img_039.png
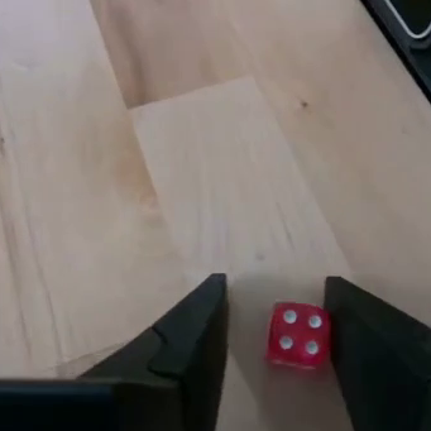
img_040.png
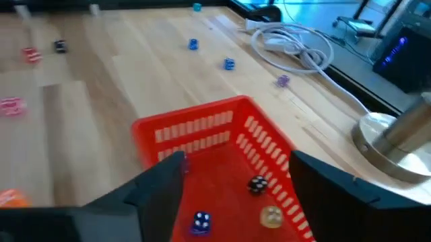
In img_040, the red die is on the left.
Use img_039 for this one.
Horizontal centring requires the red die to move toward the left.
